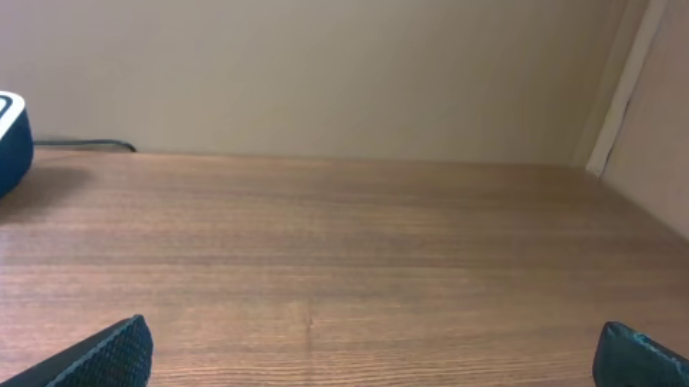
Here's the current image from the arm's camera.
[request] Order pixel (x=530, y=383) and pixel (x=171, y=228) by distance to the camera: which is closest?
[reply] pixel (x=530, y=383)
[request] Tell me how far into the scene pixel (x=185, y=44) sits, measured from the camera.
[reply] 54.7cm
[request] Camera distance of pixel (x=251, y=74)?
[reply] 57.6cm
